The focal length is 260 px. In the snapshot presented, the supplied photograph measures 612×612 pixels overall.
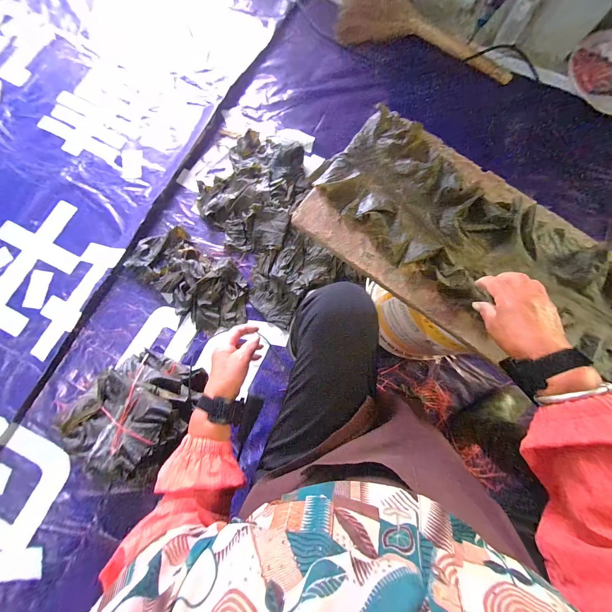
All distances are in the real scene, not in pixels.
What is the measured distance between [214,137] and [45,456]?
1.148 metres

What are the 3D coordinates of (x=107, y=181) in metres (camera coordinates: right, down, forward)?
(-0.687, -0.433, 0.897)

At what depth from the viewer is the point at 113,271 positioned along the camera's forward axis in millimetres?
826

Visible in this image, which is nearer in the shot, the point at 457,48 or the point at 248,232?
the point at 248,232

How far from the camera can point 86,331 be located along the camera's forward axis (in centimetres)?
79.3

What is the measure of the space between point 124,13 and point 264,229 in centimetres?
112.5

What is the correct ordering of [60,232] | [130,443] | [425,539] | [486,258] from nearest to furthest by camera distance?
[425,539] < [486,258] < [130,443] < [60,232]

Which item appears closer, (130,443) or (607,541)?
(607,541)

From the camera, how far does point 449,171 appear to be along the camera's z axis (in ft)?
1.511

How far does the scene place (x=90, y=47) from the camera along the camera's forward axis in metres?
1.000

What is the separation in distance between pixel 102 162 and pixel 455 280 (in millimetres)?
1181

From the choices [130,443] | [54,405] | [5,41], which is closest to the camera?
[130,443]

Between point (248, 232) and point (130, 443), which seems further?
point (248, 232)

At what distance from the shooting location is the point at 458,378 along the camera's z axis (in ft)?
2.592

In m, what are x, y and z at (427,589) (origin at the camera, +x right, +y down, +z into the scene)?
(0.081, 0.188, 0.172)

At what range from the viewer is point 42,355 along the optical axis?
2.539 ft

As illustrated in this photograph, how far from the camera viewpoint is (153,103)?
973 mm

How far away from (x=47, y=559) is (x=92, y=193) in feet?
3.534

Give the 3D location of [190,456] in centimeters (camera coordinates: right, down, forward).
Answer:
(-15.1, 19.7, 34.0)

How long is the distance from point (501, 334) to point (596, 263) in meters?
0.283

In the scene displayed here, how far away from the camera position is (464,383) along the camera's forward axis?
785 millimetres

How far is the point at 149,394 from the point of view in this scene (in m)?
0.645

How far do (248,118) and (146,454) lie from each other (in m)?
1.101
